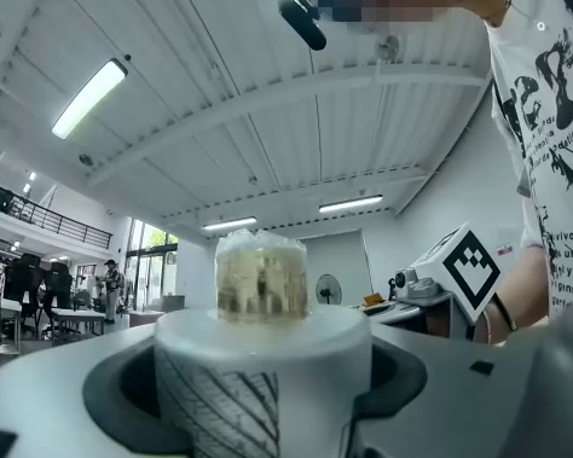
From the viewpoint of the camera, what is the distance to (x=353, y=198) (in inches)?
157.26

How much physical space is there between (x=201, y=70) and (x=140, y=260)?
637.8cm

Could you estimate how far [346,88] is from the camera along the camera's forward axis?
158.4cm

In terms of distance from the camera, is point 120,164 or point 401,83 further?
point 120,164

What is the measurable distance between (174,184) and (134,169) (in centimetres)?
75.6

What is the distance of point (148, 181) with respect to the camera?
2.72m

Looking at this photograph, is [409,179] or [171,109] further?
[409,179]

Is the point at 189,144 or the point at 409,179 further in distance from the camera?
the point at 409,179

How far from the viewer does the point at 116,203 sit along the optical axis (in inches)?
110.63

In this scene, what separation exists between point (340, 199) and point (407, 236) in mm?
2274

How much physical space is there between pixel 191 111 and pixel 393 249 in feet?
17.56

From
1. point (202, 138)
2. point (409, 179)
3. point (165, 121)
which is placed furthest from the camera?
point (409, 179)

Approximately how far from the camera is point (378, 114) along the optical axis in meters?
2.07

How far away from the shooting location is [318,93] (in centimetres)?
162.8

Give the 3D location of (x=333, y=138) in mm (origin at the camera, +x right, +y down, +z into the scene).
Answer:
(679, -1276, 2437)

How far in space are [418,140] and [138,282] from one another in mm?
8350

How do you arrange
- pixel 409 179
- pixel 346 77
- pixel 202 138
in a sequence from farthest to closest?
pixel 409 179, pixel 202 138, pixel 346 77

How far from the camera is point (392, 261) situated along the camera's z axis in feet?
15.33

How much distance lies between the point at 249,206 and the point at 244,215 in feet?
1.58

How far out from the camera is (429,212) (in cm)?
361.2

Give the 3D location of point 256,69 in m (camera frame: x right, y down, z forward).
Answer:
(-0.246, -1.591, 1.464)

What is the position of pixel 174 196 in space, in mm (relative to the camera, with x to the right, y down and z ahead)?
(-2257, -680, 3270)

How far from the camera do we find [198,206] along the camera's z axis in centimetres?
376.0
